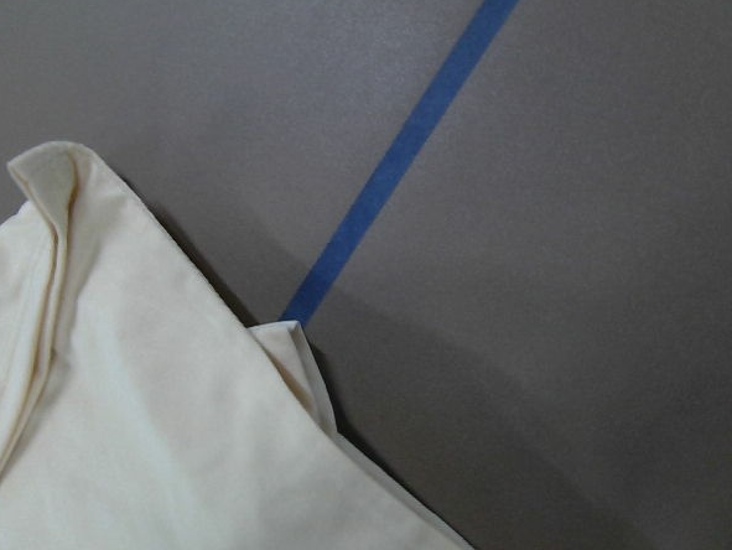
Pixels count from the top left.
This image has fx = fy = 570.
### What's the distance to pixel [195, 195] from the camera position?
It's roughly 9 inches from the lens.

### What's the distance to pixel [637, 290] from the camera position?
It's roughly 6 inches from the lens.

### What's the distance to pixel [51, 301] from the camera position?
It's roughly 9 inches from the lens.

